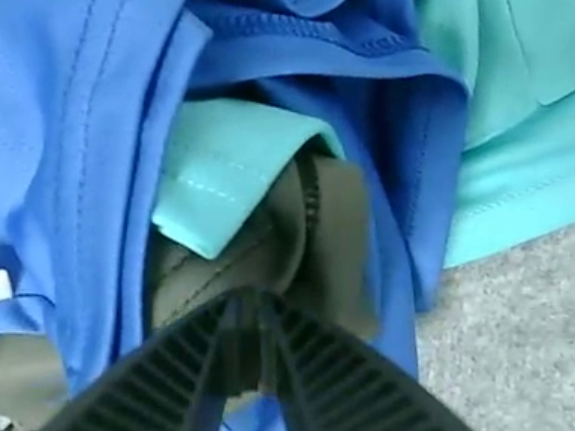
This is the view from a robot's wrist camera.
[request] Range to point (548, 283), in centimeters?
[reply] 22.0
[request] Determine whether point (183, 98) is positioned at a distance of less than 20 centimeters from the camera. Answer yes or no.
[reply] Yes
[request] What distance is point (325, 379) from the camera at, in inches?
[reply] 3.9
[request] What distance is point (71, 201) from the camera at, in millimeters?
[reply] 126
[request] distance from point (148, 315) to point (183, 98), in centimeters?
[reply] 4.2
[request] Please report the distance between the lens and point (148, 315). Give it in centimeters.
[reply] 13.2
